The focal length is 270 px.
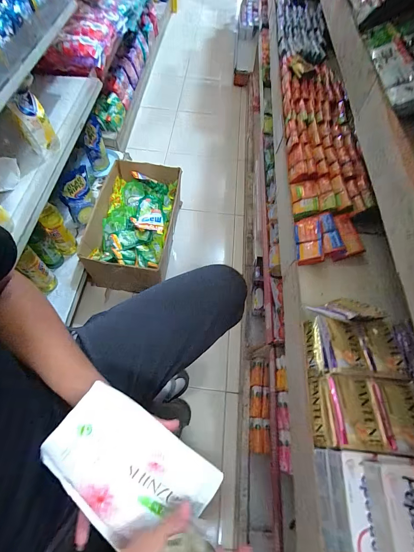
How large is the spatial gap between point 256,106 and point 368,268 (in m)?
1.39

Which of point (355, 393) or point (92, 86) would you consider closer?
point (355, 393)

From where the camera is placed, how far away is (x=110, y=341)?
1.556 ft

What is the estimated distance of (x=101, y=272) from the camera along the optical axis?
0.97 meters

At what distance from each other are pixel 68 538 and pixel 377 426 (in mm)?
411

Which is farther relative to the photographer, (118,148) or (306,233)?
(118,148)

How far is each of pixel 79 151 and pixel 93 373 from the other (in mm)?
1079

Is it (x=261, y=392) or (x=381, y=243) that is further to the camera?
(x=261, y=392)

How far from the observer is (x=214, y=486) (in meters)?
0.33

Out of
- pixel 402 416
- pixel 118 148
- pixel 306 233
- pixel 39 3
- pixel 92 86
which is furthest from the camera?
pixel 118 148

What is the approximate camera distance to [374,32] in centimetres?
50.6

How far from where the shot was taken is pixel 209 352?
108.4 cm

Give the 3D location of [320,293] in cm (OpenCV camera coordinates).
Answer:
(23.7, 3.4, 58.1)

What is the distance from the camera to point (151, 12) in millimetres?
1616

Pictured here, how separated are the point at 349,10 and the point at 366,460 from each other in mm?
867

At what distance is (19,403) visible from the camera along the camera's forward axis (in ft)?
0.95

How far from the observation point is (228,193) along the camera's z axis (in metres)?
1.93

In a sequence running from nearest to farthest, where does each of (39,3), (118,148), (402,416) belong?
(402,416), (39,3), (118,148)

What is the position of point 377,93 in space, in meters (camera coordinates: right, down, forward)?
(0.276, -0.296, 0.441)

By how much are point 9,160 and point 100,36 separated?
28.28 inches

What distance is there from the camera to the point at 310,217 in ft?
2.02

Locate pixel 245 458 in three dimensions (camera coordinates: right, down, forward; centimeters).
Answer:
(11.3, 54.8, 84.8)

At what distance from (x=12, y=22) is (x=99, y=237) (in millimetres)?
781
